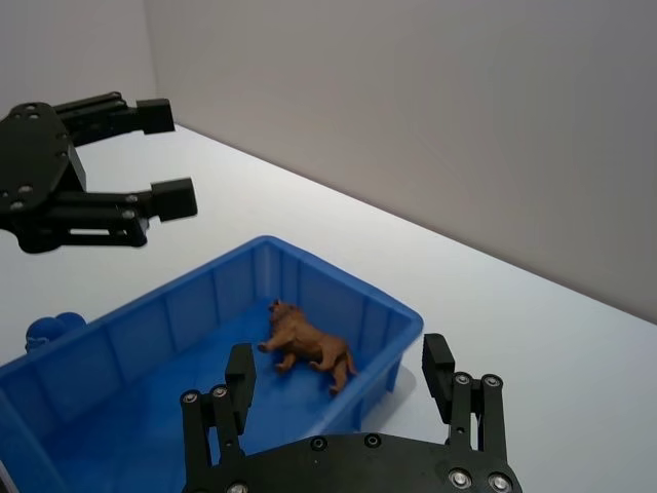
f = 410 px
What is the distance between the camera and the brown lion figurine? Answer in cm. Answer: ~34.1 centimeters
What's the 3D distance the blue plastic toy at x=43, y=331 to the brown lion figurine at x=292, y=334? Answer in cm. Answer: ~19.3 centimeters
